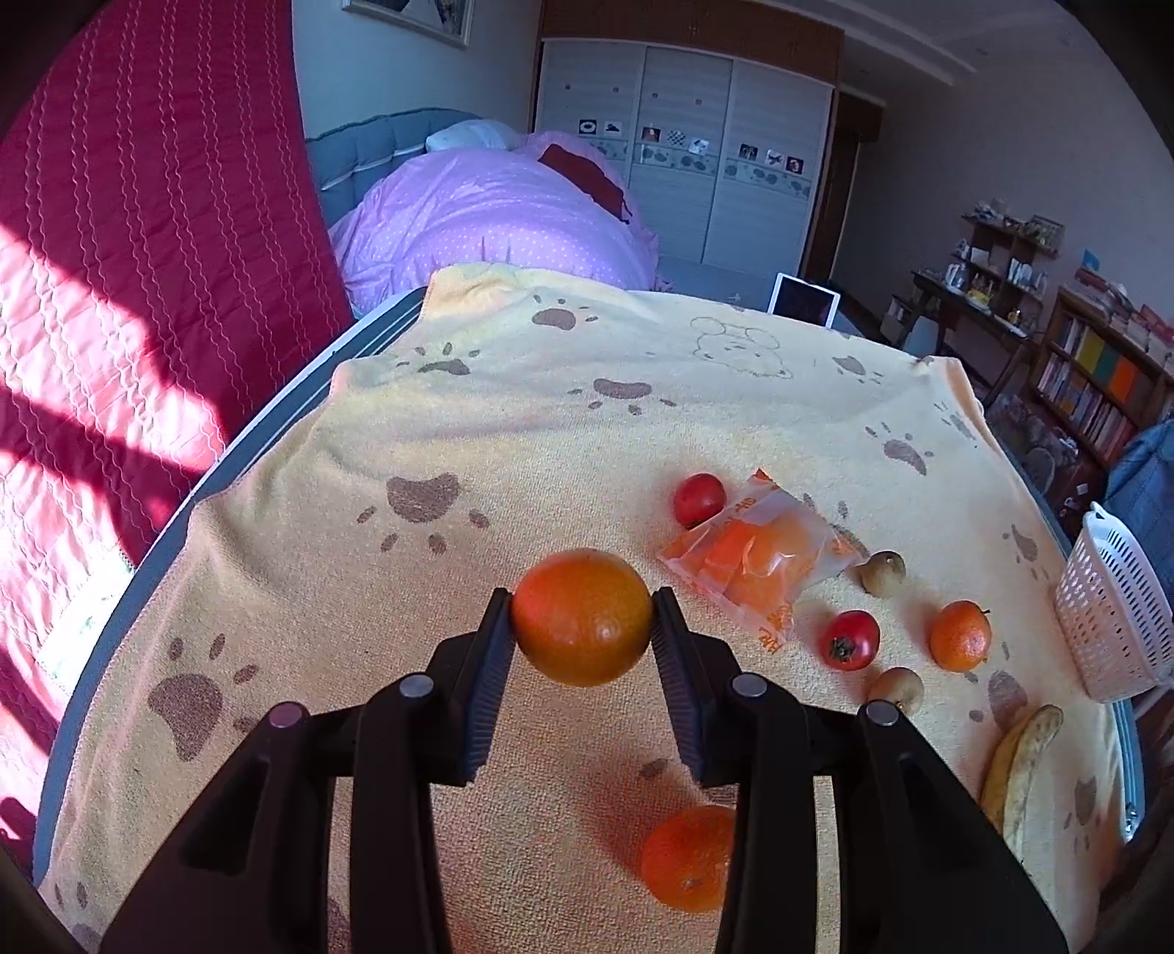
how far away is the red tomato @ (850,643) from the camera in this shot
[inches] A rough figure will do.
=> 7in
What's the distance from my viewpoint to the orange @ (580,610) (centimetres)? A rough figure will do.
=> 10cm
